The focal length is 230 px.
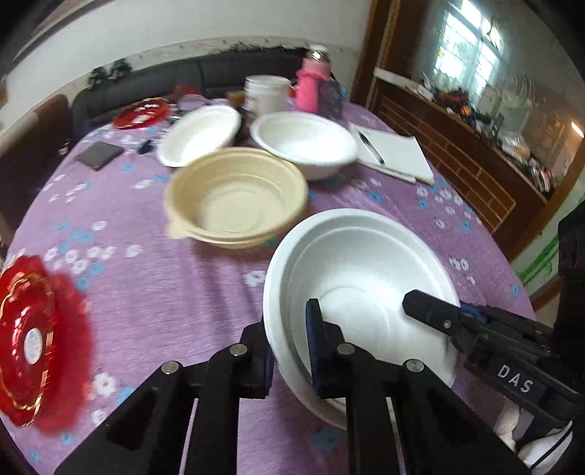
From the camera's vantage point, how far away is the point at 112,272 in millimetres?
183

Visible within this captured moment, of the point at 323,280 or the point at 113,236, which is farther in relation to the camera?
the point at 113,236

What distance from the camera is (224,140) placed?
0.260 m

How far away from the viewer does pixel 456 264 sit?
0.829 feet

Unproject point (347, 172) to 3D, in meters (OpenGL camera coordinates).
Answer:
(0.087, 0.118, -0.336)

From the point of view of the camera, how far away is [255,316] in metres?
0.183

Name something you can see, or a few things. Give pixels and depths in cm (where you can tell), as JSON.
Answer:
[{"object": "beige plastic bowl", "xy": [235, 197], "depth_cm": 26.7}, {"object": "purple flowered tablecloth", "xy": [176, 292], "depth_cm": 18.4}, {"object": "red plate", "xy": [33, 339]}, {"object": "pen", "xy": [371, 148], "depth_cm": 38.9}, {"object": "dark phone", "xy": [98, 155]}, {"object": "white tub", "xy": [267, 91], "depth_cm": 33.1}]

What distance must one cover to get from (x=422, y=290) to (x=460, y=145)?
94.6cm

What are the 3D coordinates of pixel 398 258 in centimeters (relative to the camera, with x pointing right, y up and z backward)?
(7.9, -0.9, -15.5)

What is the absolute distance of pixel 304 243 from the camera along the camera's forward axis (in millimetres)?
126

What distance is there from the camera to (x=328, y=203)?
28.2cm

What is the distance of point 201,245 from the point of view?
0.219 metres

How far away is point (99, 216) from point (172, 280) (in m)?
0.172

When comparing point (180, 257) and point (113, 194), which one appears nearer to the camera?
point (180, 257)

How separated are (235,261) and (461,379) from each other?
0.902ft

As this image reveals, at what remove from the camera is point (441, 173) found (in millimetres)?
828

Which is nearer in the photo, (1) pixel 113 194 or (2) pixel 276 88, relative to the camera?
(1) pixel 113 194

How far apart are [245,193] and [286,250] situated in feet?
0.589
